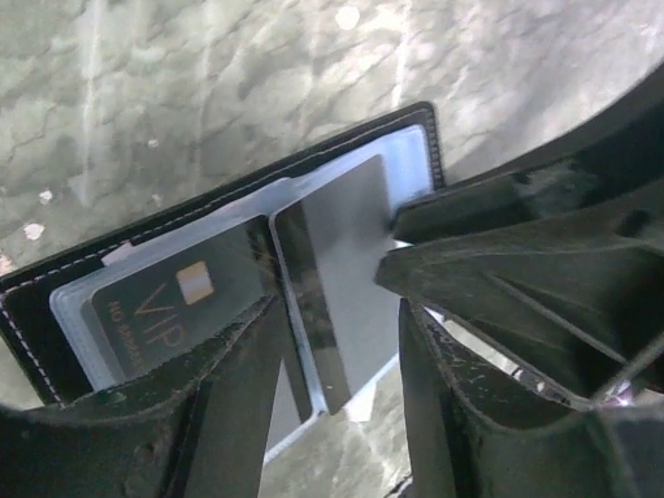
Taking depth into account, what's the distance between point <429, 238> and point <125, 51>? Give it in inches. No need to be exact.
Looks like 5in.
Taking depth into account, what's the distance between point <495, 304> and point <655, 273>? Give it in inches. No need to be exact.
Looks like 2in.
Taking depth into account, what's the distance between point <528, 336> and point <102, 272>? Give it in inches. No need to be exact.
Looks like 5in.
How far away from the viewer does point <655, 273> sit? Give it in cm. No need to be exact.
14cm.
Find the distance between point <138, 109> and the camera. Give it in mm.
It's about 133mm away.
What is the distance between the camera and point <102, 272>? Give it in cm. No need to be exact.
Close to 13cm.
